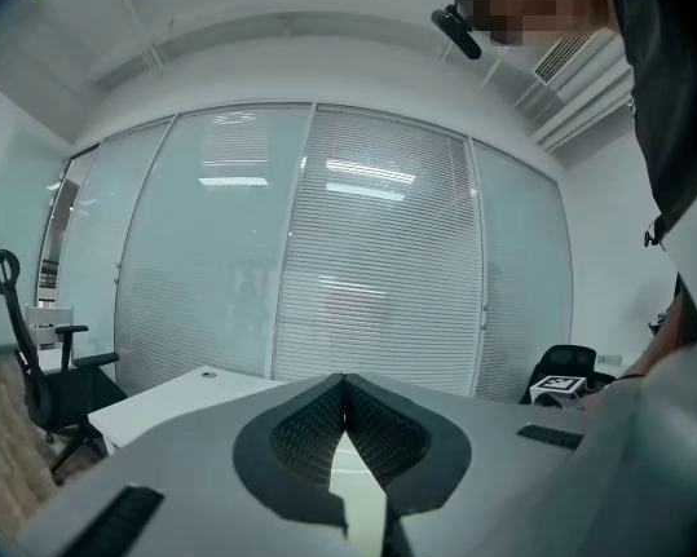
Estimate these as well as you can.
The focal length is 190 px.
Ranking pixel (340, 140) and pixel (268, 312) by depth, the farther comes out as pixel (340, 140).
Weighing pixel (307, 291) against pixel (479, 131) for camera distance, the nearer is pixel (307, 291).
Given pixel (482, 252) and pixel (291, 358), the farther one from the lens is pixel (482, 252).
The distance between the lens and pixel (170, 318) is 76.0 cm.
